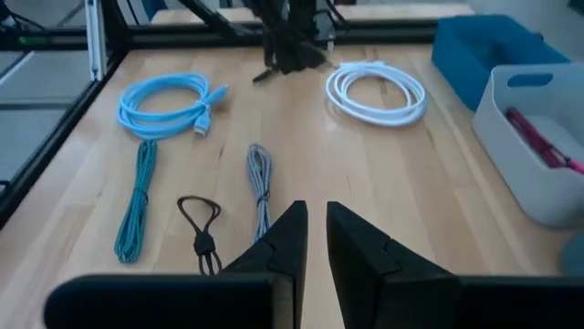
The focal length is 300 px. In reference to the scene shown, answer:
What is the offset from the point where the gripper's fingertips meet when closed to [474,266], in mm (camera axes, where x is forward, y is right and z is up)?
(181, 171, -83)

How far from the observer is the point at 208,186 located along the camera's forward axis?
362 mm

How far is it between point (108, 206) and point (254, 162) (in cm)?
17.9

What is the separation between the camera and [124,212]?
340 mm

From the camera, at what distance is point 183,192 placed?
358mm

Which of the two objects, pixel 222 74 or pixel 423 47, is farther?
pixel 423 47

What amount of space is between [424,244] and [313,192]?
5.17 inches

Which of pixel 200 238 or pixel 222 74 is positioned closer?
pixel 200 238

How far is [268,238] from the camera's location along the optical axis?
0.245 feet

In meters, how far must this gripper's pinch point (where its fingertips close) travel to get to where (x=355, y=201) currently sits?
0.244

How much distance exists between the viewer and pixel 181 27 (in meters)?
0.613

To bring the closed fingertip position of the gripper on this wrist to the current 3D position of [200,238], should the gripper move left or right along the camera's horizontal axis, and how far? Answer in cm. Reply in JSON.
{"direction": "left", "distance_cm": 9.7}

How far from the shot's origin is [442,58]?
1.665 ft

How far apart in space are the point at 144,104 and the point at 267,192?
0.276m

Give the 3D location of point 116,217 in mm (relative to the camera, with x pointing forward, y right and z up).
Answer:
(336, -199, -61)

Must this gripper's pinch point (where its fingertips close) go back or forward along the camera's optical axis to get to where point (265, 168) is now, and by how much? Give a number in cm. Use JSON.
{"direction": "forward", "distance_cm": 25.7}

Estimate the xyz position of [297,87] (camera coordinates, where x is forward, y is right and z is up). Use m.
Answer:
(0.496, 0.012, 0.126)

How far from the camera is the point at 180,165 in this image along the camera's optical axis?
0.386 meters

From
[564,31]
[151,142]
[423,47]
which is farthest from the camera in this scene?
[564,31]

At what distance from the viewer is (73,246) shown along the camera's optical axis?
314 mm

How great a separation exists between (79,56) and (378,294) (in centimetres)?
74.9

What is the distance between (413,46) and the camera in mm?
580

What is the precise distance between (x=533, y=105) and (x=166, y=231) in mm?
515

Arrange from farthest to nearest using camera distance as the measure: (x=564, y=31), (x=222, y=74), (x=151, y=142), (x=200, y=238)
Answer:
1. (x=564, y=31)
2. (x=222, y=74)
3. (x=151, y=142)
4. (x=200, y=238)

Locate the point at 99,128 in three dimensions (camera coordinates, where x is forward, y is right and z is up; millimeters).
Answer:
(440, -285, 52)

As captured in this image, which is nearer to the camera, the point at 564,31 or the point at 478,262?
the point at 478,262
